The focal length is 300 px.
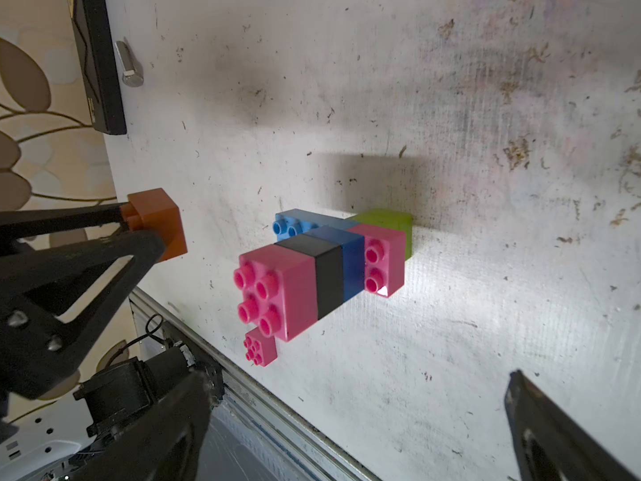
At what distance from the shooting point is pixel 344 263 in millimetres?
160

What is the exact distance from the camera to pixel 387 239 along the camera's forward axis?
16.0 cm

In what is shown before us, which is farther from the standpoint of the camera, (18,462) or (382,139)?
(18,462)

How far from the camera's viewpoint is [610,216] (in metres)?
0.127

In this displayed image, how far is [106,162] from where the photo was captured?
0.682m

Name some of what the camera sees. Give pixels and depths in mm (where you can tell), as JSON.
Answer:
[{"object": "orange brick", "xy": [159, 222]}, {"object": "loose pink brick", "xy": [260, 346], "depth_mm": 355}]

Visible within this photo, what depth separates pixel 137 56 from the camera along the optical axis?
420mm

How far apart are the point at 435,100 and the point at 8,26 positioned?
2.416 ft

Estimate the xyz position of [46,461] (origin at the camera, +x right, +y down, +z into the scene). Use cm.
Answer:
(-31.1, 23.6, 40.2)

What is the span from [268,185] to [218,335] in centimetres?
26.0

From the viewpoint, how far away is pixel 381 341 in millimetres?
249

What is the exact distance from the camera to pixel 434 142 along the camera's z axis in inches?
6.93

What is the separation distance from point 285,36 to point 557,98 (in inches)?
7.83

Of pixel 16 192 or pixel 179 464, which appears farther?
pixel 16 192

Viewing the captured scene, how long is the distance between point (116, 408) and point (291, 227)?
41.0 centimetres

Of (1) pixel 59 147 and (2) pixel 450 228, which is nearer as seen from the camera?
(2) pixel 450 228

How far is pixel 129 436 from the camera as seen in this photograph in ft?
0.271

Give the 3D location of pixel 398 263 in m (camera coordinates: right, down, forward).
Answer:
(0.046, 0.012, 0.169)
